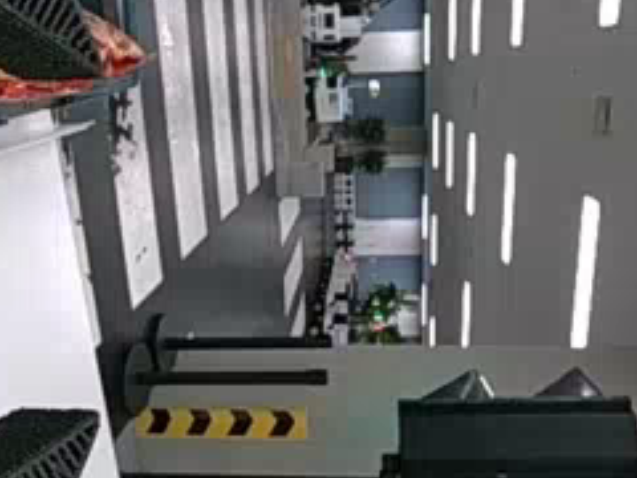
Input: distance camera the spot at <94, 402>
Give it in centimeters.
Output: ~68.8 centimeters
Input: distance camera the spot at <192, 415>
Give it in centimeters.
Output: ~259.8 centimeters
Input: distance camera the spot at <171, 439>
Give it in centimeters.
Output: ~264.6 centimeters
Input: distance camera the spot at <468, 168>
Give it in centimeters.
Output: ~881.0 centimeters
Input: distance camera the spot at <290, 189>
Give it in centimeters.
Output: ~688.2 centimeters
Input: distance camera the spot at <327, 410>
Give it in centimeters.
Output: ~262.3 centimeters
